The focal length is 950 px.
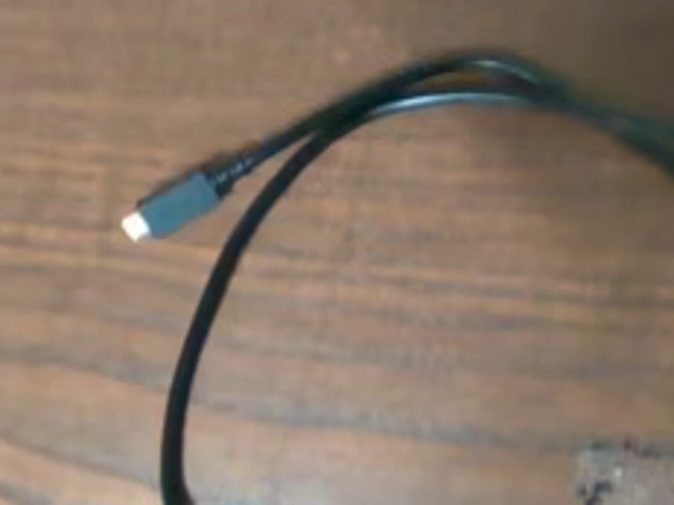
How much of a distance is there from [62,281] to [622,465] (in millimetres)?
150

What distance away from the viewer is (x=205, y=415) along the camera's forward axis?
0.243m

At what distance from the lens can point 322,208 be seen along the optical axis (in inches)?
9.55

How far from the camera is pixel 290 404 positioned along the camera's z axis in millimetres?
239

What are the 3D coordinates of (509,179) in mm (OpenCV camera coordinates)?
(41, -18, 234)

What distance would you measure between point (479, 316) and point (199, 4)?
0.113m

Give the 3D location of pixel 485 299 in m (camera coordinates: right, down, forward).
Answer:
(0.035, 0.011, 0.231)

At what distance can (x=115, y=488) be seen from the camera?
246mm

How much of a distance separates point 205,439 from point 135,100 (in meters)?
0.094

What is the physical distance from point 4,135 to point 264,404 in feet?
0.354

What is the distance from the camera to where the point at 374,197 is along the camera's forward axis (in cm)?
24.0

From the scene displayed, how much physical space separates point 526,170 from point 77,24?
13.2 centimetres

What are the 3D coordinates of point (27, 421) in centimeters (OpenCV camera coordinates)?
(-8.5, 4.6, 25.4)

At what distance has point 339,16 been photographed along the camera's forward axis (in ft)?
0.813

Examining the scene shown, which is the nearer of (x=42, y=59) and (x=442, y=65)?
(x=442, y=65)

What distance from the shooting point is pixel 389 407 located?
0.233m

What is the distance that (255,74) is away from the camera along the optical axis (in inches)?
9.88

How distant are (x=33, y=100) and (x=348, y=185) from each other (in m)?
0.096

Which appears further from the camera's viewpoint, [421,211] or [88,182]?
[88,182]

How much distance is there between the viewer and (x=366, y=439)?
0.234 meters
